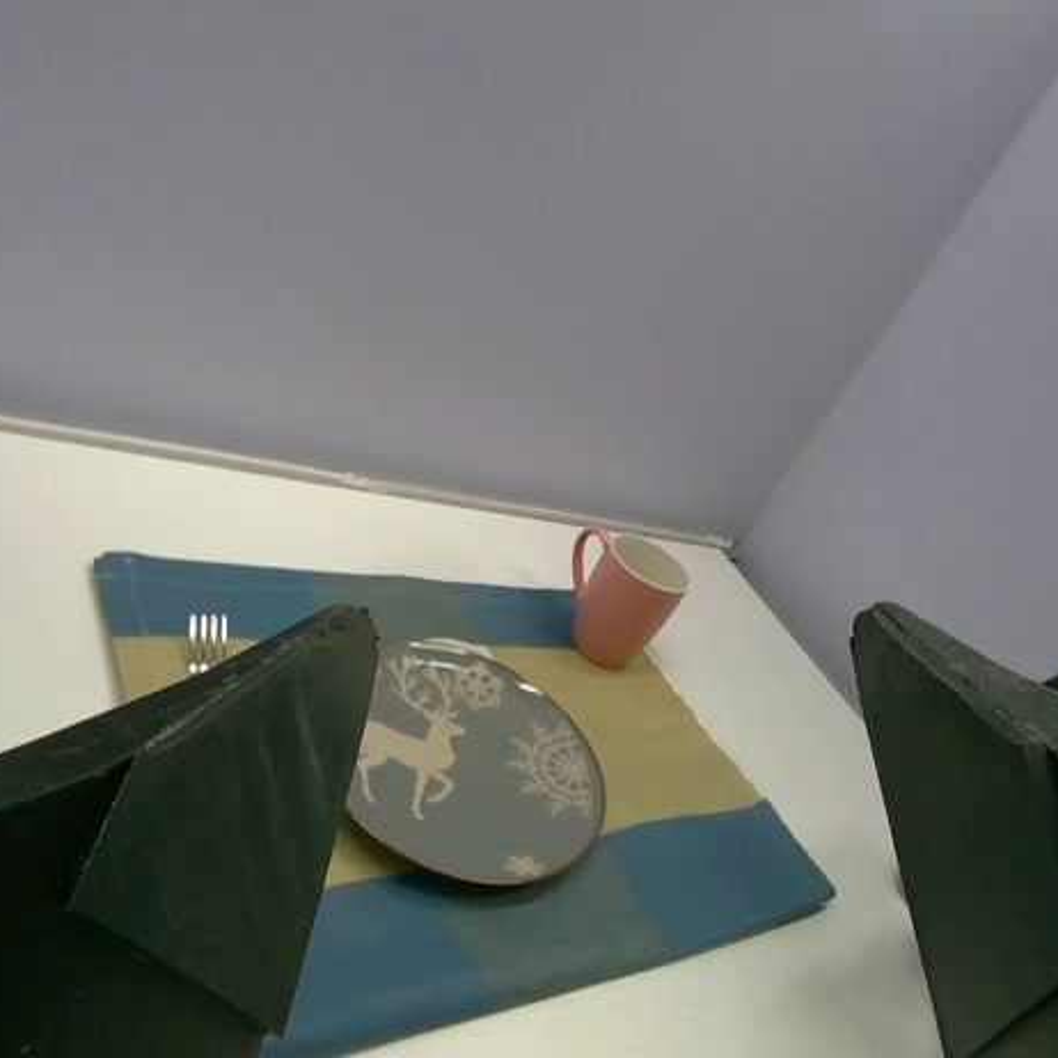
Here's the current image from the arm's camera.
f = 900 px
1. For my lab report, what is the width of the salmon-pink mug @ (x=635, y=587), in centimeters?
It's about 10 centimeters across.
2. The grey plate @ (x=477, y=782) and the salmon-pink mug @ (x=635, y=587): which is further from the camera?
The salmon-pink mug, by depth.
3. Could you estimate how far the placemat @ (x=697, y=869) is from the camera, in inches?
Approximately 25 inches.
